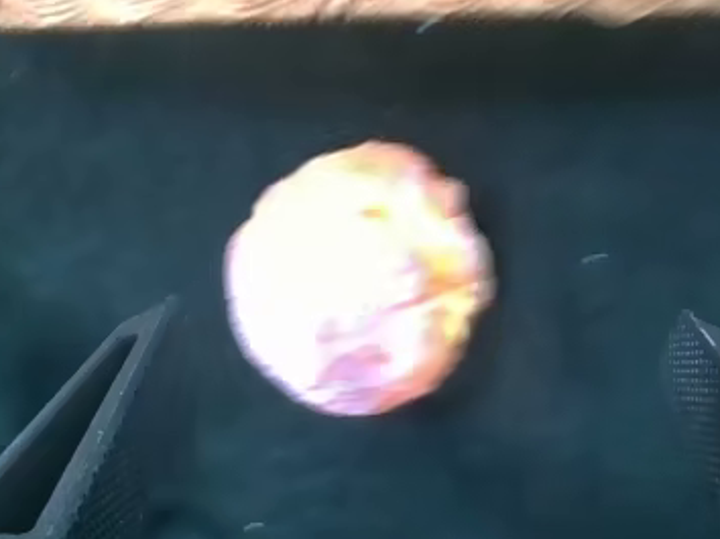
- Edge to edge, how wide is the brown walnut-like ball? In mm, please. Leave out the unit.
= 75
